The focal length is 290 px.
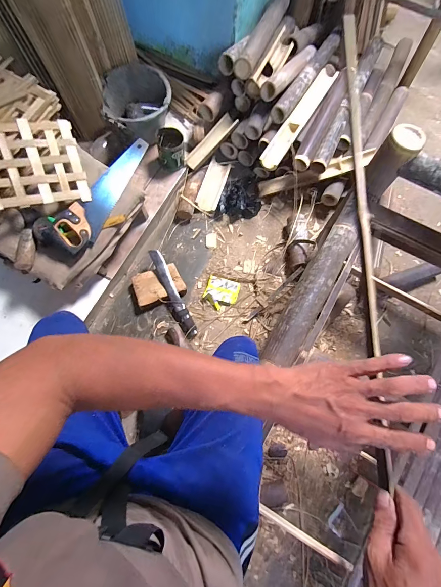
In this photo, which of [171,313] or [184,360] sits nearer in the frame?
[184,360]

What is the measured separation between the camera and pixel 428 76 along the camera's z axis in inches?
51.16

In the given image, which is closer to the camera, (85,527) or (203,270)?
(85,527)

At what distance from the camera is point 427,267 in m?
0.99

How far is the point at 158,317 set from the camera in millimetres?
995

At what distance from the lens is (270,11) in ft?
3.39

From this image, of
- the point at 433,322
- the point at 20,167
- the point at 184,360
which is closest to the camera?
the point at 184,360

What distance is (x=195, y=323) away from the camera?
1.00m

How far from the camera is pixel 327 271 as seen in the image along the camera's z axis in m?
0.70

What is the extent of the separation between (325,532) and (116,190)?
1.22 meters

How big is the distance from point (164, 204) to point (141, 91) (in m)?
0.43

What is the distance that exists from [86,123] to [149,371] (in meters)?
1.12

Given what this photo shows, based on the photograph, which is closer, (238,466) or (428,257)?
(238,466)

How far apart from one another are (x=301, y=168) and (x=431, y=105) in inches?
32.41

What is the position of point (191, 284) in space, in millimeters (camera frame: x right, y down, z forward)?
(-104, -34, 1043)

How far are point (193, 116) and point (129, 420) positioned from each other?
3.823ft

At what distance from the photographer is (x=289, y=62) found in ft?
3.33

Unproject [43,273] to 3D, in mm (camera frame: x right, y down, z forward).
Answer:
(-515, -60, 836)

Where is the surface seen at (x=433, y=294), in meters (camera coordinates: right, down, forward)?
(0.780, 0.005, 1.048)

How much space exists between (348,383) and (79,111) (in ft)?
4.00

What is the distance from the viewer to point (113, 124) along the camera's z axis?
102.7 cm

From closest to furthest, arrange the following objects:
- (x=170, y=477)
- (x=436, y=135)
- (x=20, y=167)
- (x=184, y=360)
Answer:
(x=184, y=360) → (x=170, y=477) → (x=20, y=167) → (x=436, y=135)

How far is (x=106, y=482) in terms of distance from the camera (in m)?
0.45
